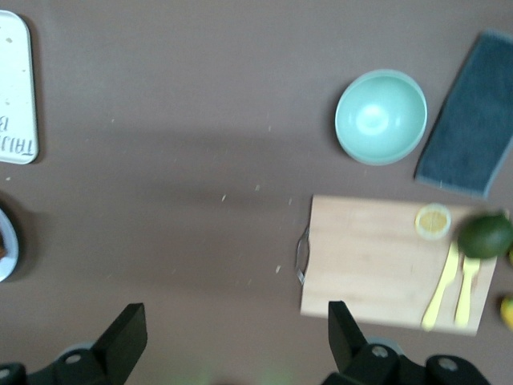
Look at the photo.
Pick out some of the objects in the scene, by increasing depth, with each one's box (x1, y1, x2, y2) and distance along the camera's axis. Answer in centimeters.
1. green avocado: [458, 213, 513, 259]; 47.0 cm
2. blue towel: [415, 30, 513, 198]; 49.8 cm
3. turquoise bowl: [335, 69, 427, 165]; 49.9 cm
4. yellow lemon: [414, 203, 451, 240]; 52.8 cm
5. yellow knife: [454, 257, 480, 327]; 53.7 cm
6. yellow knife: [421, 241, 459, 330]; 54.7 cm
7. wooden cutting board: [301, 196, 496, 334]; 55.9 cm
8. white plate: [0, 10, 38, 164]; 59.2 cm
9. white plate: [0, 209, 18, 282]; 61.6 cm

